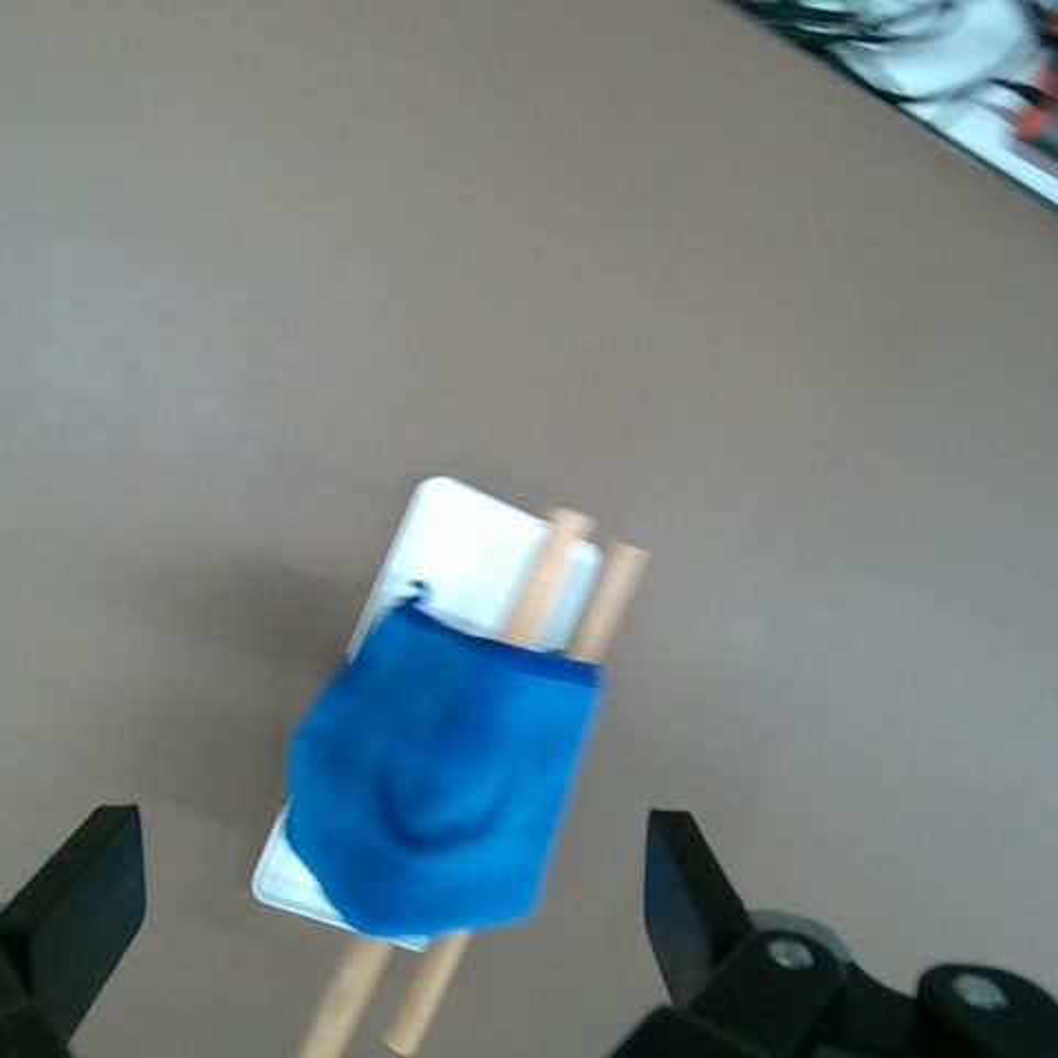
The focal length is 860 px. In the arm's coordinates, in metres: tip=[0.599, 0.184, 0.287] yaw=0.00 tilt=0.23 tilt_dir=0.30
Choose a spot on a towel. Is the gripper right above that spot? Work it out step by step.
Towel: at (433, 754)
Where the gripper would land: (306, 649)
Error right in the picture ≈ 0.042 m
Error up in the picture ≈ -0.026 m
Picture right, in the arm's axes = (cos(yaw), sin(yaw)) = (cos(0.00), sin(0.00)) = (1.000, 0.000)
Picture up, in the arm's axes = (-sin(yaw), cos(yaw)) = (0.000, 1.000)
Move = error right × picture right + error up × picture up = 0.042 × (1.000, 0.000) + (-0.026) × (0.000, 1.000) = (0.042, -0.026) m
Target = tip + move = (0.599, 0.184) + (0.042, -0.026) = (0.641, 0.158) m
Distance to move = √(0.042² + (-0.026)²) = 0.049 m
Lined up (within 0.02 m)? 0.049 ≥ 0.02, so no
